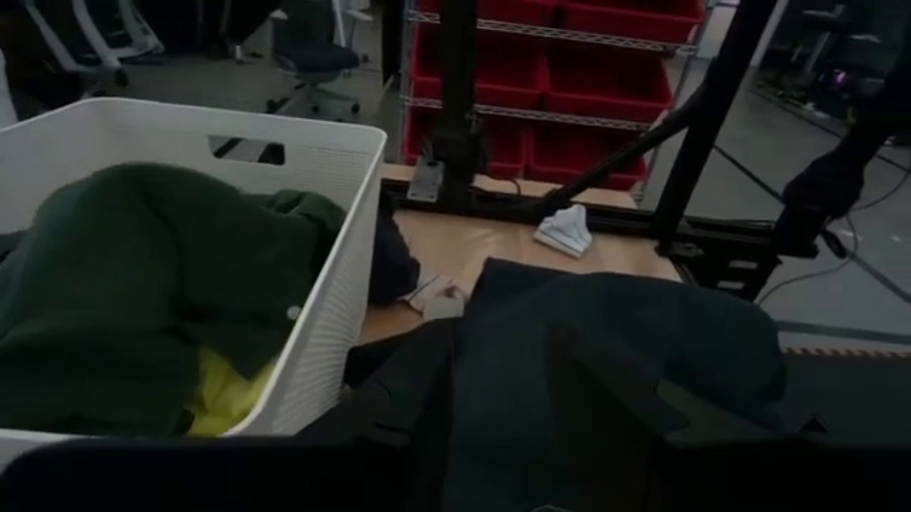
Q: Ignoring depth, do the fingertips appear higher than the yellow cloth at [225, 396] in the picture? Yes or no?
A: Yes
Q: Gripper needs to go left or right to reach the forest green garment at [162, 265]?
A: Left
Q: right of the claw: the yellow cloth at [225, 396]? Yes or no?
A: No
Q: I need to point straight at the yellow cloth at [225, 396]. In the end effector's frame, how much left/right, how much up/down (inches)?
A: Left: 7.1 in; down: 5.9 in
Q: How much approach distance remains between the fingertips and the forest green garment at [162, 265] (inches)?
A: About 7.3 in
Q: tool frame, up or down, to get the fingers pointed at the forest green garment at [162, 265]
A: Down
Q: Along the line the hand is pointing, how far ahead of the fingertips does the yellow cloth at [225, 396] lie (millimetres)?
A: About 181 mm
